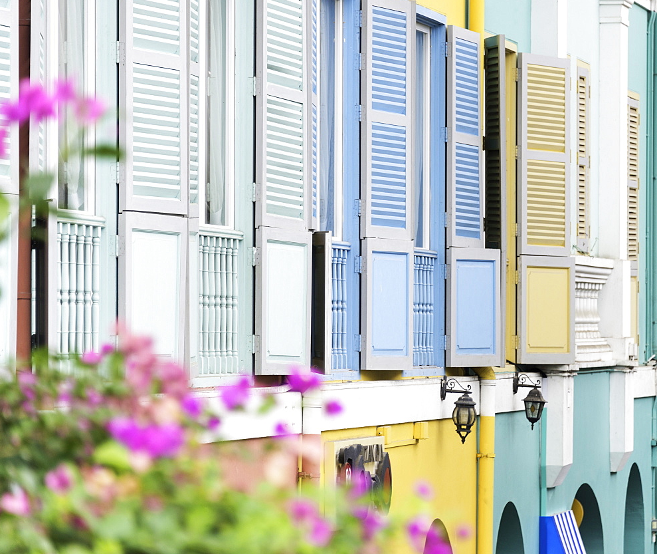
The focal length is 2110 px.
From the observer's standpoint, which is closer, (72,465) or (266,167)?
(72,465)

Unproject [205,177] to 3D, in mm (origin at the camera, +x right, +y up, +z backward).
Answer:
(-742, 598, -12745)

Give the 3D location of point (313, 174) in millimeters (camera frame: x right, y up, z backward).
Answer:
(-97, 681, -14044)

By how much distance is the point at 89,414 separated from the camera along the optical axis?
294 cm

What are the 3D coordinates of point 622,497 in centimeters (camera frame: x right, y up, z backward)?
(357, -268, -2564)

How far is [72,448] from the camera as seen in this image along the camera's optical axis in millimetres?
2938

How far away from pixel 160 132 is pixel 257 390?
1995 millimetres

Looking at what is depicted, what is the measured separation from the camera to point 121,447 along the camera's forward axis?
8.02 ft

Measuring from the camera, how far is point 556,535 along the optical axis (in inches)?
826

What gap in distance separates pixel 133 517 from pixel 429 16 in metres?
14.8

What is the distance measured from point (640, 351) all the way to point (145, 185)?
16246 mm

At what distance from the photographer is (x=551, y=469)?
21.1 metres

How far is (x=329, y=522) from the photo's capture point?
2.64 meters

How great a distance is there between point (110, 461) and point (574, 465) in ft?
67.5

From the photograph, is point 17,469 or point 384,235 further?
point 384,235

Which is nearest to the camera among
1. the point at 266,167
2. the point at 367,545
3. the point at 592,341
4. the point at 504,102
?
the point at 367,545

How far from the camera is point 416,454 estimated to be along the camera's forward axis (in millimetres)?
16586

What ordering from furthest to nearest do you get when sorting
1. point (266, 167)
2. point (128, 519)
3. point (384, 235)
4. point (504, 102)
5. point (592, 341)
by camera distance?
point (592, 341) > point (504, 102) > point (384, 235) > point (266, 167) > point (128, 519)

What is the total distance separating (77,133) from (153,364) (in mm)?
338

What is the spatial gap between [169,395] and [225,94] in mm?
10136

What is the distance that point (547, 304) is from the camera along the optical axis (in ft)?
66.2

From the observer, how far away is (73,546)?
8.06 feet

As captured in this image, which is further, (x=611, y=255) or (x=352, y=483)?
(x=611, y=255)
